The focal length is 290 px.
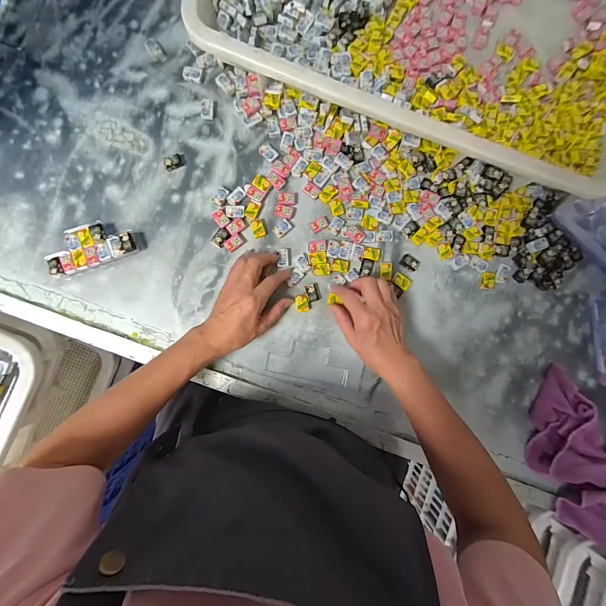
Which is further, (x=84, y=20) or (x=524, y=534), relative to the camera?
(x=84, y=20)

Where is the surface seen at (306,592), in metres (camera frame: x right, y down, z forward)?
(0.002, 0.179, 0.177)

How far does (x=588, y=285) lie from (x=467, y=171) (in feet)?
0.880

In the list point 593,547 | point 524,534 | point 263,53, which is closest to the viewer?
point 524,534

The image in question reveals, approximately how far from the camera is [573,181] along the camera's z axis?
1.372 ft

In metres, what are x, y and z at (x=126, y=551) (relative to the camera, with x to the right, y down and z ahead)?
(-0.118, 0.166, 0.191)

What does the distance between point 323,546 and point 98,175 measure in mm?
531

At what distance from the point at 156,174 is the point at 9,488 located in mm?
394

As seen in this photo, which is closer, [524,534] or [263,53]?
[524,534]

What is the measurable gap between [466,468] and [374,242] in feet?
1.006

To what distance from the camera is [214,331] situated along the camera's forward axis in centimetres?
37.1

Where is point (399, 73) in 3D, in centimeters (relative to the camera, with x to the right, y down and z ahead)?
(13.7, -32.6, 40.6)

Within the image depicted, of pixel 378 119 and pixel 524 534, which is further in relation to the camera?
pixel 378 119

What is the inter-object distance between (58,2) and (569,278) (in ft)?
2.909

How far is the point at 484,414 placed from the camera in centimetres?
43.6

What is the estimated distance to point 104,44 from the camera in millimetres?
429

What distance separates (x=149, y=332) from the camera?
1.380 feet

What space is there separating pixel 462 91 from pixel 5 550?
0.678 m

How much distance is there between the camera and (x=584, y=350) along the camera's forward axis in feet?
1.466

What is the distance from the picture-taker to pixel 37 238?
1.383 feet

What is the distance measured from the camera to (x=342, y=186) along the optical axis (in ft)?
1.383

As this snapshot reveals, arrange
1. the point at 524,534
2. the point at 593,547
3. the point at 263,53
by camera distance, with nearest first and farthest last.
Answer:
the point at 524,534 < the point at 263,53 < the point at 593,547

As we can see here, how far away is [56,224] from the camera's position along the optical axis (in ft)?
1.383
